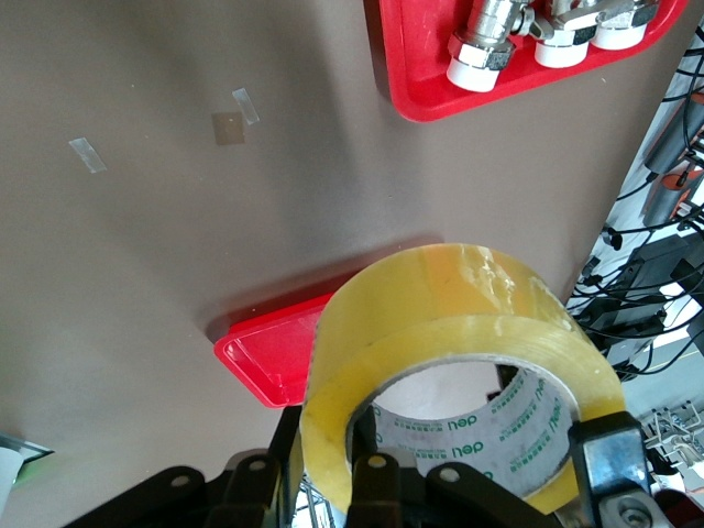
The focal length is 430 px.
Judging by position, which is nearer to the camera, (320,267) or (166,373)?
(320,267)

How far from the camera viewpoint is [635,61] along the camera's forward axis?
0.416 metres

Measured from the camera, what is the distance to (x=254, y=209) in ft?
1.376

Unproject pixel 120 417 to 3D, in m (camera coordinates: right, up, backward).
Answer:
(-0.355, -0.225, -0.639)

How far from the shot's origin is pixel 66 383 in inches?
21.24

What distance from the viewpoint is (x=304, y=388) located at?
689 mm

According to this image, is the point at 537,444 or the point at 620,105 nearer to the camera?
the point at 537,444

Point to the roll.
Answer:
(458, 373)

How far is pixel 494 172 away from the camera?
0.477 metres

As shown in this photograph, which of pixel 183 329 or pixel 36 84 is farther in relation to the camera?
pixel 183 329

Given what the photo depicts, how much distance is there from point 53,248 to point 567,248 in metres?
0.652

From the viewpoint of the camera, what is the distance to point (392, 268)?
6.22 inches

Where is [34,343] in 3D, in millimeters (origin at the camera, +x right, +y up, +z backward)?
(-358, -84, -471)

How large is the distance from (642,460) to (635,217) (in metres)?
0.603

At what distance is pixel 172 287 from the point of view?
1.530 ft

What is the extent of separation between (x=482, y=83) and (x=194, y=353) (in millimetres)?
472

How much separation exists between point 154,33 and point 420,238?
0.347 metres

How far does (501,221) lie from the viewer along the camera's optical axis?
55.0cm
